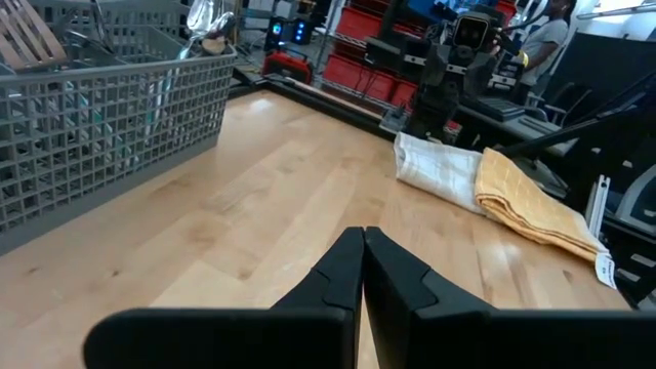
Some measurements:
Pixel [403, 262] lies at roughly 8 centimetres from the camera.
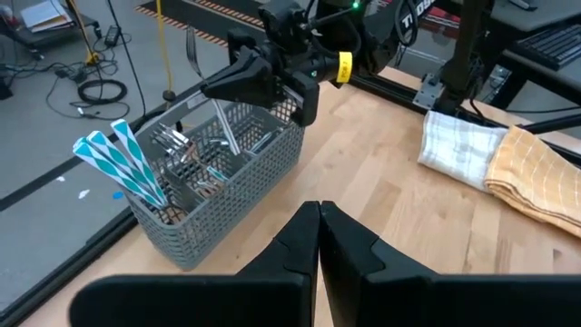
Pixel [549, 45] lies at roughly 97 centimetres from the camera.
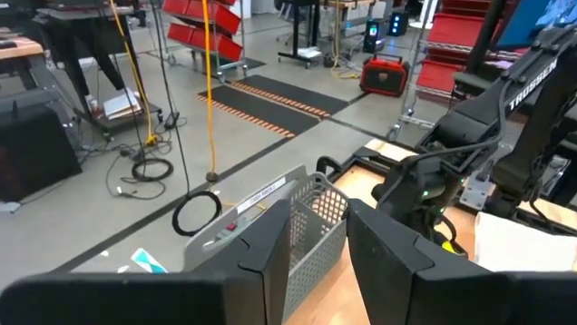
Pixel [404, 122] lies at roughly 269 centimetres from the camera.
